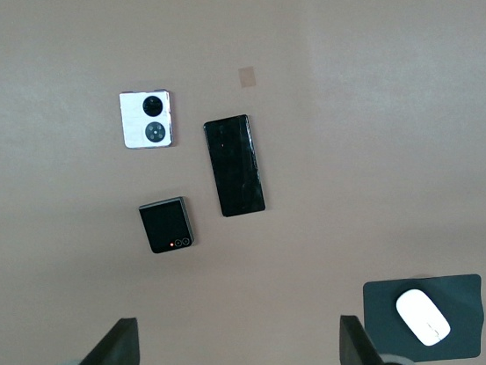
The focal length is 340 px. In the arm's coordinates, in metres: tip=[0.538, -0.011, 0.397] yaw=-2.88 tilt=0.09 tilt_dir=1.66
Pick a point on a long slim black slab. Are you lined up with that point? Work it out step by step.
Long slim black slab: at (234, 164)
Where the gripper would land: (259, 189)
Gap right in the picture: about -0.040 m
Gap up in the picture: about 0.042 m
Picture right, in the arm's axes = (cos(yaw), sin(yaw)) = (cos(-2.88), sin(-2.88)) = (-0.966, -0.259)
Picture up, in the arm's axes = (-sin(yaw), cos(yaw)) = (0.259, -0.966)
Move = gap right * picture right + gap up * picture up = -0.040 * (-0.966, -0.259) + 0.042 * (0.259, -0.966) = (0.050, -0.030) m
Goal = tip + move = (0.538, -0.011) + (0.050, -0.030) = (0.588, -0.041) m
Length of the move = sqrt(0.050^2 + (-0.030)^2) = 0.058 m
Lined up (within 0.02 m)? 0.058 >= 0.02, so no
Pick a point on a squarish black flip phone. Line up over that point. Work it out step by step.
Squarish black flip phone: at (167, 225)
Where the gripper would land: (259, 189)
Gap right in the picture: about -0.152 m
Gap up in the picture: about -0.054 m
Picture right, in the arm's axes = (cos(yaw), sin(yaw)) = (cos(-2.88), sin(-2.88)) = (-0.966, -0.259)
Picture up, in the arm's axes = (-sin(yaw), cos(yaw)) = (0.259, -0.966)
Move = gap right * picture right + gap up * picture up = -0.152 * (-0.966, -0.259) + (-0.054) * (0.259, -0.966) = (0.133, 0.092) m
Goal = tip + move = (0.538, -0.011) + (0.133, 0.092) = (0.671, 0.081) m
Length of the move = sqrt(0.133^2 + 0.092^2) = 0.162 m
Lined up before moving (within 0.02 m)? 0.162 >= 0.02, so no
